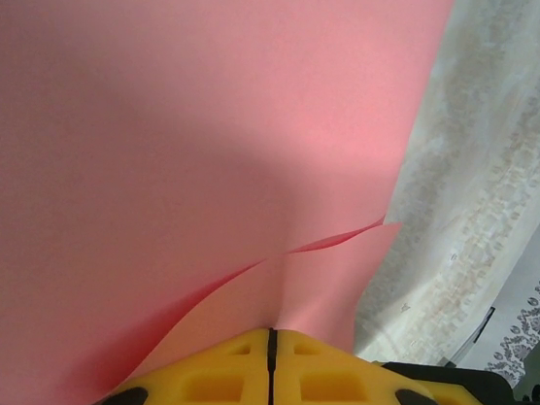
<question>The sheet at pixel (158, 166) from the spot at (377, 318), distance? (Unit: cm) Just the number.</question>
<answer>13.7</answer>
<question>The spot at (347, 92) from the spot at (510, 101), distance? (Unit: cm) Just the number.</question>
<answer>12.1</answer>
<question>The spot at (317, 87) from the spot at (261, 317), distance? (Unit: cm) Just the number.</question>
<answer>5.3</answer>
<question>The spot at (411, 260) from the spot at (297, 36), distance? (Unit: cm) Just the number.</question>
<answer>12.4</answer>
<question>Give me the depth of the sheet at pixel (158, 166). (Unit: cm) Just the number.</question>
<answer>5.3</answer>
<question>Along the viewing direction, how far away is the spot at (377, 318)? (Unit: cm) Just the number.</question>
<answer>16.3</answer>
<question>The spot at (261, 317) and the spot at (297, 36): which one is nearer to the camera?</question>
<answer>spot at (297, 36)</answer>
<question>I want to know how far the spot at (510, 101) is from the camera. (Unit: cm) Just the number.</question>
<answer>16.1</answer>
